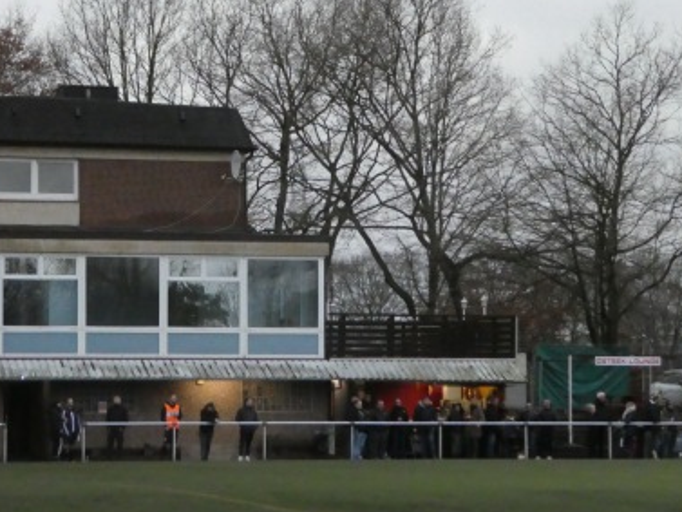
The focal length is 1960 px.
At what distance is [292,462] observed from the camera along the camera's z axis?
4296 cm

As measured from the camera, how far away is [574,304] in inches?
2797

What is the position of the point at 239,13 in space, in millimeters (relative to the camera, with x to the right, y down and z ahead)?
(-3546, -8486, 68600)

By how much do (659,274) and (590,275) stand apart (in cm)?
512

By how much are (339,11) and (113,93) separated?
35.0 feet

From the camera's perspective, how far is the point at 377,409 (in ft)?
161

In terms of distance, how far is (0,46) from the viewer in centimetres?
6746

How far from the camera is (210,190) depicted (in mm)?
53354

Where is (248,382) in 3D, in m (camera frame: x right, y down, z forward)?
(-2.41, 3.31, 51.14)

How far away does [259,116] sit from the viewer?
6710 centimetres

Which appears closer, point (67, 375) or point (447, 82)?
point (67, 375)

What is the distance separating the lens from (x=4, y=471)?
122ft

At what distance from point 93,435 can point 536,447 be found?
437 inches

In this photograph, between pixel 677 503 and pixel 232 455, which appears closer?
pixel 677 503

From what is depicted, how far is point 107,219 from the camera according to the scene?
52152mm

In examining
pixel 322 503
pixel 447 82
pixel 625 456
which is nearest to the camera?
pixel 322 503

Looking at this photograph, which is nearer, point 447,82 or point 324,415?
point 324,415

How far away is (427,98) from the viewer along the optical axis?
6589 centimetres

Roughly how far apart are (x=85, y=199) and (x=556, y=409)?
13.9 m

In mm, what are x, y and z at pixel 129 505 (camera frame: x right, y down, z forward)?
(-2707, 3195, 24987)

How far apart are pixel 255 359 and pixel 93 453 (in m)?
5.35

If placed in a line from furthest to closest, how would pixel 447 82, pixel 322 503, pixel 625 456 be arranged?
pixel 447 82, pixel 625 456, pixel 322 503

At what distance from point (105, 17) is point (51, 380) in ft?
78.2
